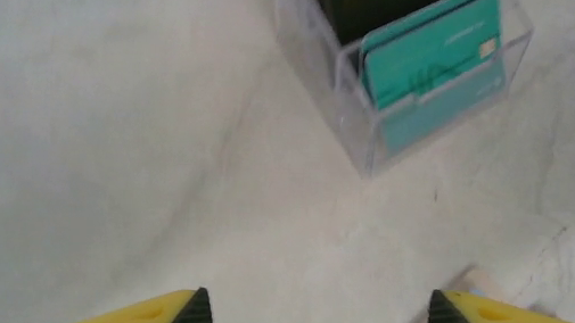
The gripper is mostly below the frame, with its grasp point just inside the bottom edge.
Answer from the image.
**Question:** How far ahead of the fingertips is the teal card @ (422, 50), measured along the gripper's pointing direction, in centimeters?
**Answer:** That'd be 15.0 cm.

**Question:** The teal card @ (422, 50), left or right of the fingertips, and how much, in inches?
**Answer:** Roughly 2.0 in right.

